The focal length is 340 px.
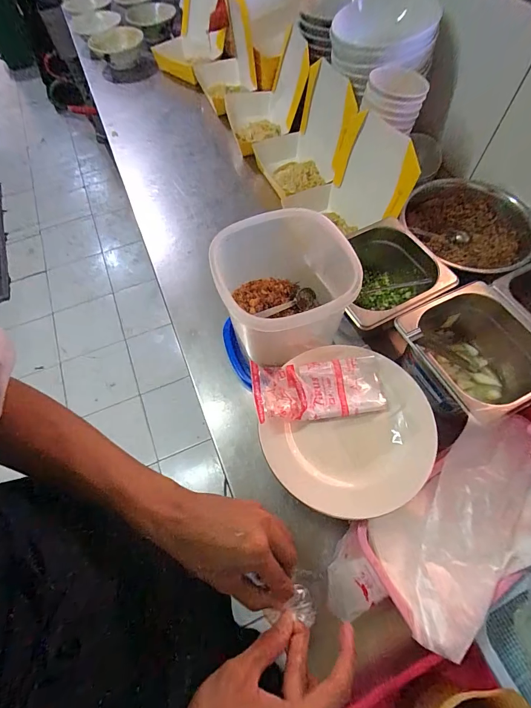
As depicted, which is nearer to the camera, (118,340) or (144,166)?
(144,166)

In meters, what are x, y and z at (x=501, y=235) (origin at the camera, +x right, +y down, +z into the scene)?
(0.404, -0.203, 0.580)

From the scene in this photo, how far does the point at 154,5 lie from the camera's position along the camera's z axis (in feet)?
3.618

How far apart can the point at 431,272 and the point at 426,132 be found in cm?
28.8

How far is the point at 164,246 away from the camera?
671 mm

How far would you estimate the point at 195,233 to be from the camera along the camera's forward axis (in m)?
0.683

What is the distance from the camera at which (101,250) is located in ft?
6.108

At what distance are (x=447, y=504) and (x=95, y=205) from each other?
229.7 cm

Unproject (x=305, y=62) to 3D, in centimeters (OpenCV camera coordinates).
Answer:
(8.2, -59.6, 69.3)

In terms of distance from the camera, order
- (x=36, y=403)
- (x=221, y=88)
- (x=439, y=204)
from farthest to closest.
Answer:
(x=221, y=88), (x=439, y=204), (x=36, y=403)

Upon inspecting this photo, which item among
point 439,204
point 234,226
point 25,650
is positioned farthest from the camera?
point 439,204

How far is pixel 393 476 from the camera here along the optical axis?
369 mm

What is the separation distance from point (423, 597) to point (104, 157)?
2.651 meters

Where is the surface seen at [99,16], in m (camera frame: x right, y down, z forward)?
(-0.555, -1.127, 1.134)

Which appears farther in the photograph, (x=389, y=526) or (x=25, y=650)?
(x=389, y=526)

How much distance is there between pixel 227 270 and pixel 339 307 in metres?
0.172

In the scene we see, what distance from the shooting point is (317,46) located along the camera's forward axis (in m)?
0.684

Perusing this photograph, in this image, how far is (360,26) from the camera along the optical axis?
0.611 meters

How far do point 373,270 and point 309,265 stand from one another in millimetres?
163

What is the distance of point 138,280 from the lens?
5.657 ft

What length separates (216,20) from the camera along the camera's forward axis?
0.896 m

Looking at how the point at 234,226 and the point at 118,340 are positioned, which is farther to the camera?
the point at 118,340

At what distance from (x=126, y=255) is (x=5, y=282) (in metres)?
0.624
